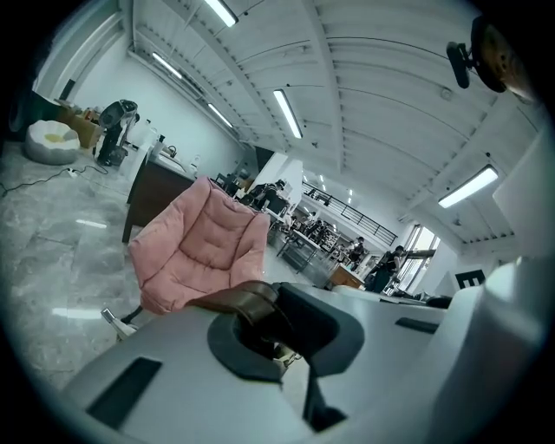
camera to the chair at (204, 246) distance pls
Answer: I'd say 77cm.
